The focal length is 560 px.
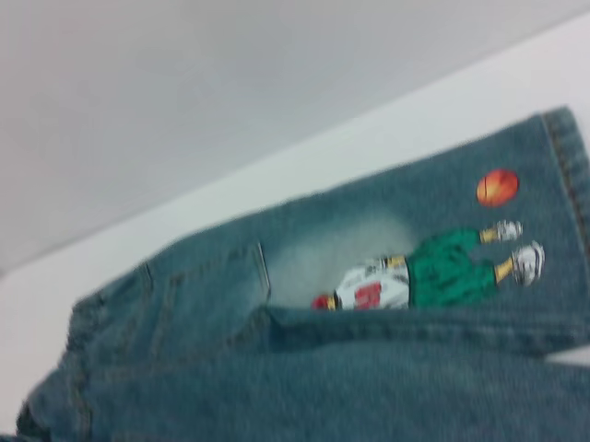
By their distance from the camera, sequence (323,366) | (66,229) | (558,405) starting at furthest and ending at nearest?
(66,229) > (323,366) > (558,405)

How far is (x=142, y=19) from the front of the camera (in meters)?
0.46

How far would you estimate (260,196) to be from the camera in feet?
1.58

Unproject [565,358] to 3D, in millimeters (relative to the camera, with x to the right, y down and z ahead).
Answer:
(106, 54, 226)

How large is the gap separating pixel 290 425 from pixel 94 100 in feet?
1.22

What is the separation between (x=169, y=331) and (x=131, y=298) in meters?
0.08

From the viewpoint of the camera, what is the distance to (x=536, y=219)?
0.27 meters

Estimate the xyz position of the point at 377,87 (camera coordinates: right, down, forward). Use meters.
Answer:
(0.065, -0.116, 0.478)

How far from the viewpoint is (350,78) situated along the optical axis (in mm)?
480

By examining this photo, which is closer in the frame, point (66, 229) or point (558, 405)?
point (558, 405)

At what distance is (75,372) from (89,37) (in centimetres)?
27.5

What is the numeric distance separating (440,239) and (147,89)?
1.080ft

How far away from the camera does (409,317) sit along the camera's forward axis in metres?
0.28

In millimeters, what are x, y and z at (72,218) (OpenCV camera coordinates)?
(-263, -5, 645)

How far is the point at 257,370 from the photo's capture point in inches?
12.34

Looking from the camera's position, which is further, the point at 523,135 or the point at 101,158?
the point at 101,158

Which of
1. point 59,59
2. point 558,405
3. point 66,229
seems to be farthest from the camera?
point 66,229

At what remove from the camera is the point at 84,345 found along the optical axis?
463mm

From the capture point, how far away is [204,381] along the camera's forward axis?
33.5 cm

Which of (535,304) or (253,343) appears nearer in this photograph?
(535,304)

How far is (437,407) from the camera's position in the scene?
9.61 inches

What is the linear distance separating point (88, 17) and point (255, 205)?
20.4 cm

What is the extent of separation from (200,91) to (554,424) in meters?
0.40
